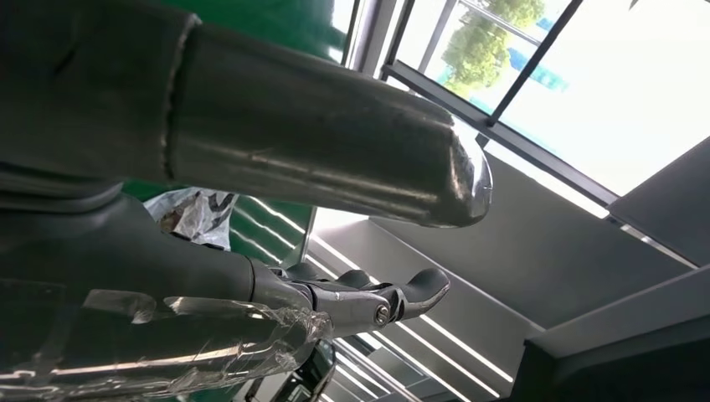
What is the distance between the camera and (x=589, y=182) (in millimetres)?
2864

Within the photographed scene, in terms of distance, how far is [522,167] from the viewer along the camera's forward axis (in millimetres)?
2981
